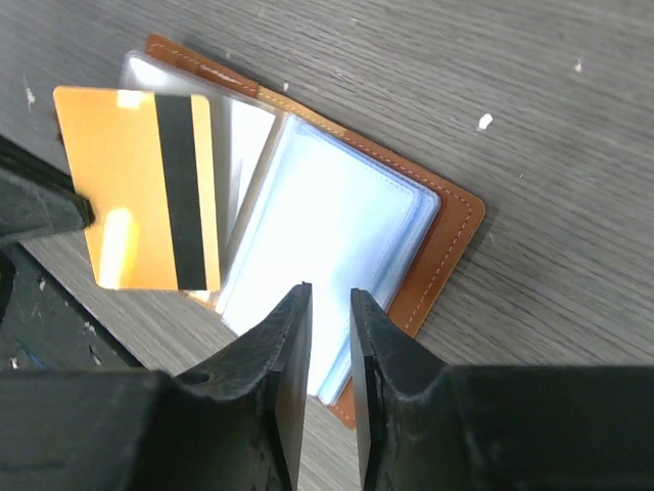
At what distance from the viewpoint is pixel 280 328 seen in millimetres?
105

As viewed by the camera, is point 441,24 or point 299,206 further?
point 299,206

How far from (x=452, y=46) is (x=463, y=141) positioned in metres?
0.031

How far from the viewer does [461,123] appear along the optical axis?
0.145 metres

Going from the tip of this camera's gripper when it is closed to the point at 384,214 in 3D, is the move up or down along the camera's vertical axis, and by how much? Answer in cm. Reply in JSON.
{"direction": "up", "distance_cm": 2.8}

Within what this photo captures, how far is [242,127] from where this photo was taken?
178 mm

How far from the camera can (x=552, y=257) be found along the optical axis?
136 mm

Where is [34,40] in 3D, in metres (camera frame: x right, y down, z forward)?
(-0.176, -0.123, 0.266)

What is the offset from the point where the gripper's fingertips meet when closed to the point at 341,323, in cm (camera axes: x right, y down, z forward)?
(0.6, 1.2, 1.8)

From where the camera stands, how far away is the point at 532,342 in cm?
14.2

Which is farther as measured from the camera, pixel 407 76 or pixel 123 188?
pixel 123 188

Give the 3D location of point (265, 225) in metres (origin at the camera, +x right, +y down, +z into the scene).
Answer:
(-0.025, -0.008, 0.180)

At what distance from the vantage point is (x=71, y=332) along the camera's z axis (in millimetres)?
288

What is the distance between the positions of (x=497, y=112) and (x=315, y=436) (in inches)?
5.93

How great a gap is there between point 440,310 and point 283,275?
63mm

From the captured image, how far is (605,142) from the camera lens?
0.125 m

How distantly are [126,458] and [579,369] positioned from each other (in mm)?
36

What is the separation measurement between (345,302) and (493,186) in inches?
2.59

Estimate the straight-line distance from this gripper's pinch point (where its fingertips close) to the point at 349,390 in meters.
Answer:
0.046

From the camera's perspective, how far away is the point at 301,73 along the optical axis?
17.4cm

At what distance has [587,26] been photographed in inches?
4.88

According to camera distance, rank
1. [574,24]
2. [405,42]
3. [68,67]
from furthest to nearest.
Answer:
[68,67], [405,42], [574,24]

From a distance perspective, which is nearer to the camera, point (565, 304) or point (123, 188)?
point (565, 304)

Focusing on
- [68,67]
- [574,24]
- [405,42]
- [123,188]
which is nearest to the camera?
[574,24]

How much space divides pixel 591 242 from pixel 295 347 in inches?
3.66

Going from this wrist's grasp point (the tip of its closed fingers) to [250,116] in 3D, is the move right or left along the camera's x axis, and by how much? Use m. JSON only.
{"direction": "left", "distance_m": 0.030}

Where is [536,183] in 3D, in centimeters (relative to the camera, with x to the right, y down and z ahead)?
(6.5, -1.9, 13.6)
